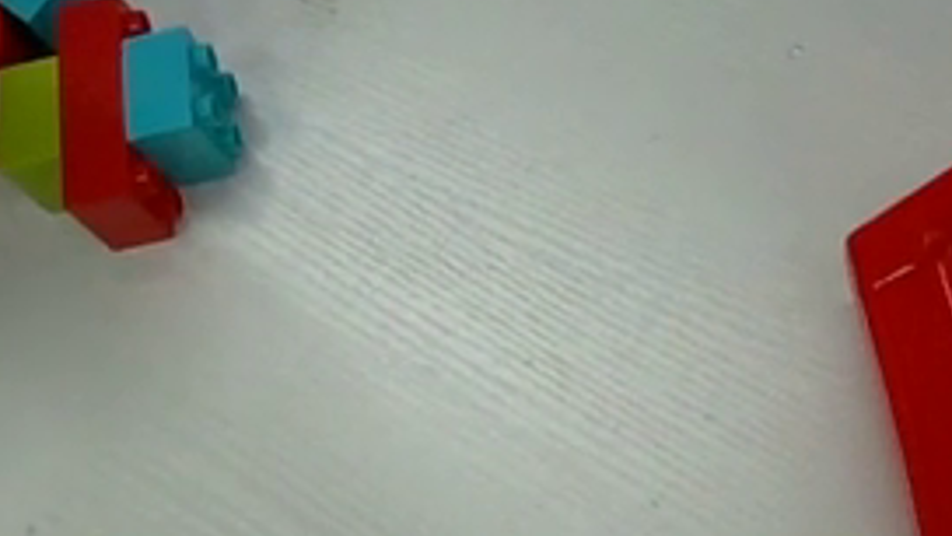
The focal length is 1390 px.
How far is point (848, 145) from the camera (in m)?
0.358
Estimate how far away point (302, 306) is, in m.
0.377
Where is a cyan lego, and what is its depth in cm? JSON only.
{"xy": [183, 103], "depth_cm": 36.7}
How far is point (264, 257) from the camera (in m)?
0.384
